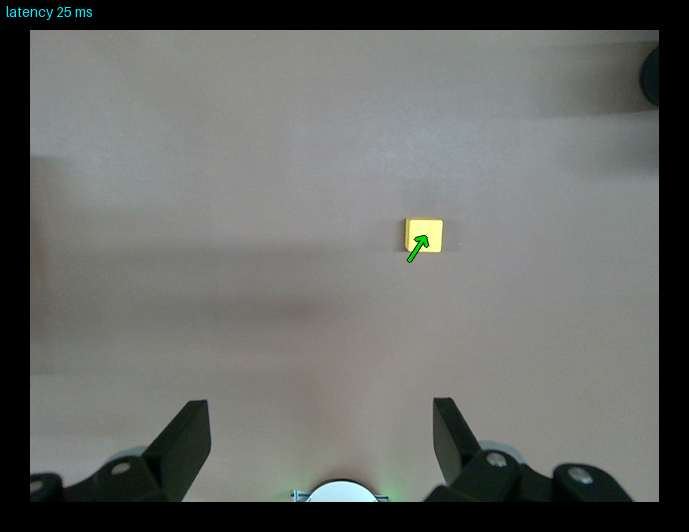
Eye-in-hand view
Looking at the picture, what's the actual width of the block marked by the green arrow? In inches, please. 2.2
